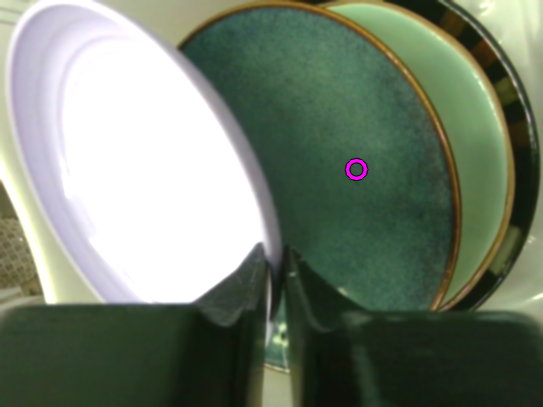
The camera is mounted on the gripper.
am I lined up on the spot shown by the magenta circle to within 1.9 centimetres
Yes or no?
no

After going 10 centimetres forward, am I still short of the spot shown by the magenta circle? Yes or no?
no

